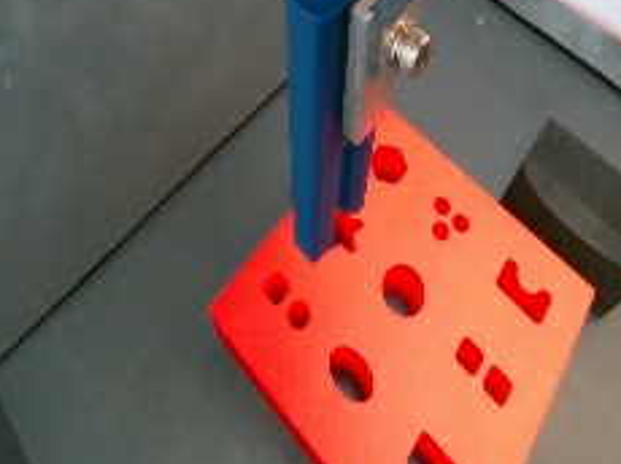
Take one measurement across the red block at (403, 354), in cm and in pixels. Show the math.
Real size ≈ 23.1 cm
Opposite edges: (311, 456), (520, 226)
Size in pixels = √((520 - 311)² + (456 - 226)²) = 311 px
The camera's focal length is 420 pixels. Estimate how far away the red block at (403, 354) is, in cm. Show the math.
Depth = focal length × real size / size in pixels = 420 × 23.1 / 311 = 31.2 cm
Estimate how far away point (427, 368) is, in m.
0.322
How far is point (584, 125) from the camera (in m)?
0.494
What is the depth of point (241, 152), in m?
0.463
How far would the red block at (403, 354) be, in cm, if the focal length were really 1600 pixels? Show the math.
Depth = focal length × real size / size in pixels = 1600 × 23.1 / 311 = 118.8 cm
